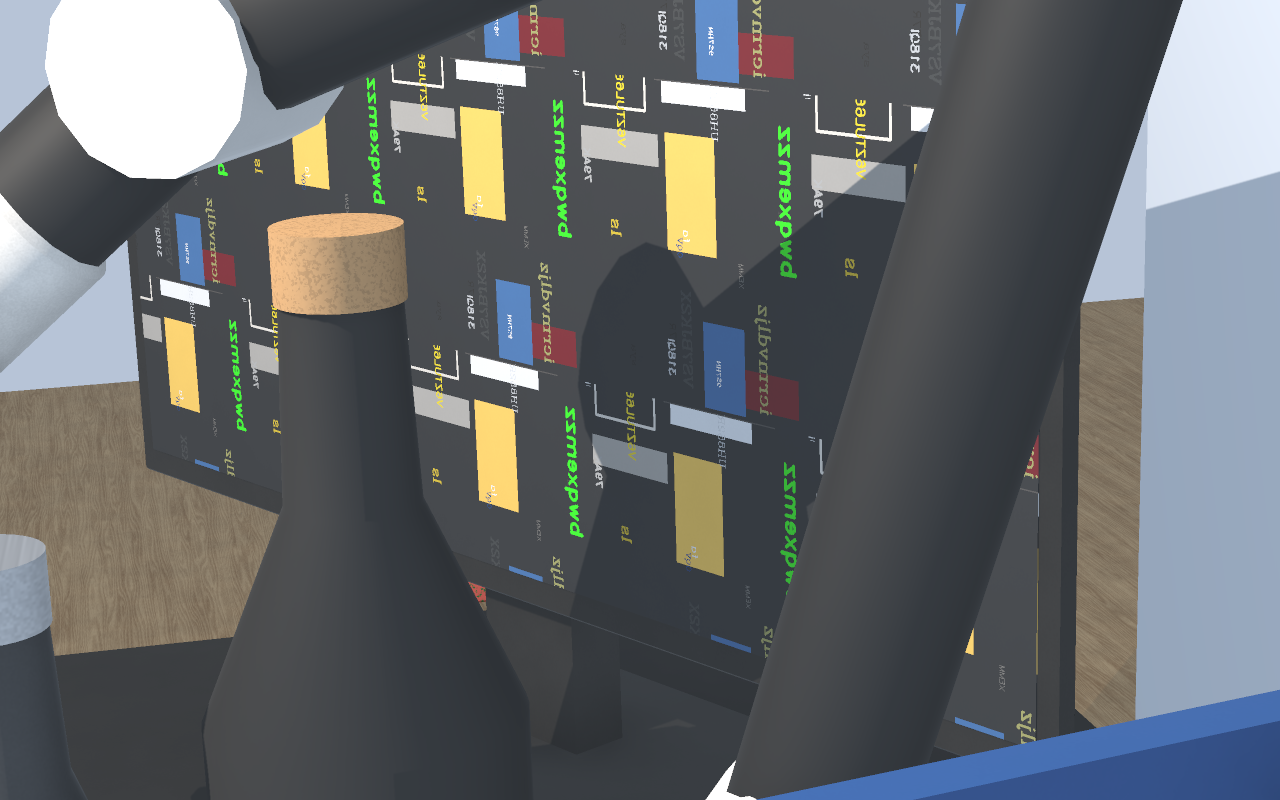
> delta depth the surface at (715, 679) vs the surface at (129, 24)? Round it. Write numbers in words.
Fifteen inches.
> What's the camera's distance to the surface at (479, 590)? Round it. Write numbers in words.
One hundred thirty-seven inches.
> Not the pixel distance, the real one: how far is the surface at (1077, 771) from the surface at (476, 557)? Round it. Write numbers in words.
Twenty-three inches.
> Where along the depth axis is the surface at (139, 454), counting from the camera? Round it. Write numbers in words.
One hundred seventy inches.
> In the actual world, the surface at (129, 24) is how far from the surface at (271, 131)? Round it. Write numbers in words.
Two inches.
